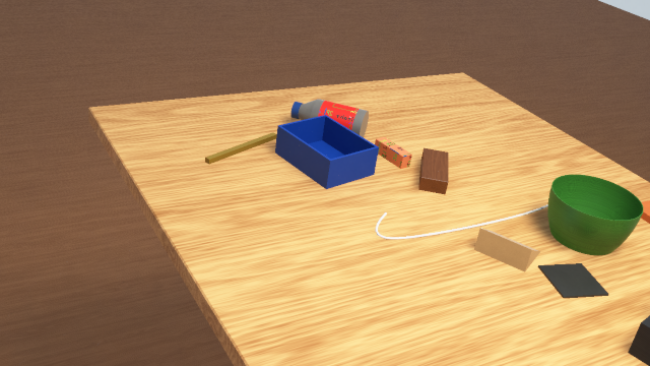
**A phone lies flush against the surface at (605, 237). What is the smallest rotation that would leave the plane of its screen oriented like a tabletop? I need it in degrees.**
approx. 78 deg

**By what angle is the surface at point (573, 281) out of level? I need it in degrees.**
approx. 0 deg

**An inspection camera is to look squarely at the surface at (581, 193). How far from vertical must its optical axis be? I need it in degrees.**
approx. 79 deg

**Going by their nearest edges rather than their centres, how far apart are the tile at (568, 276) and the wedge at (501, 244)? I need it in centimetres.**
approx. 1.0 cm

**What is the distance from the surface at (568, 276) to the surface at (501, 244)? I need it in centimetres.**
approx. 10.0 cm

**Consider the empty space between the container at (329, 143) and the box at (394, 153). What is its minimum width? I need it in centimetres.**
approx. 5.5 cm

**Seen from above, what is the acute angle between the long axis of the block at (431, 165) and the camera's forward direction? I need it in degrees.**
approx. 5 deg

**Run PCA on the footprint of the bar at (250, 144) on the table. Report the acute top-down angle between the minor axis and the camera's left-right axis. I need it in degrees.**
approx. 36 deg

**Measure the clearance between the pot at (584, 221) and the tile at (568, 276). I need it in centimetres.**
approx. 2.9 cm

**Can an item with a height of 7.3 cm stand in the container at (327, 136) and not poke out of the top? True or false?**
false

